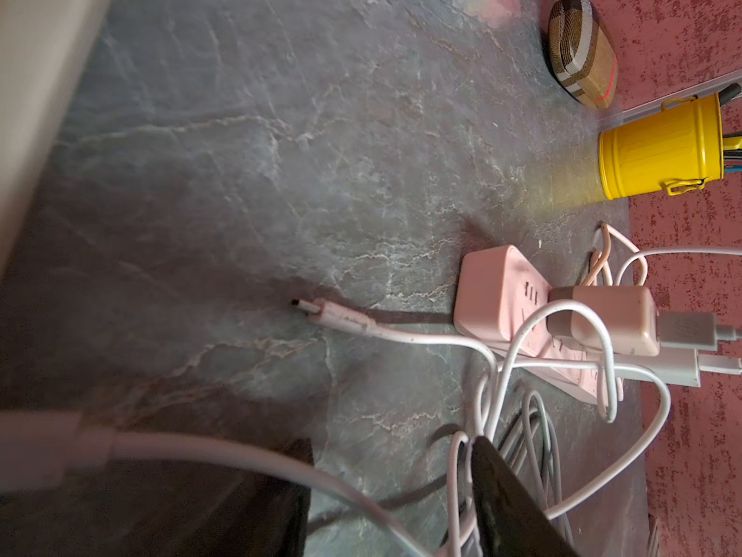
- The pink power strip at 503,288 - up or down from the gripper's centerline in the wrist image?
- up
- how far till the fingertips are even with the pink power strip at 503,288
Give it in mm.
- 63 mm
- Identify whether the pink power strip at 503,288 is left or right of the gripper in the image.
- right
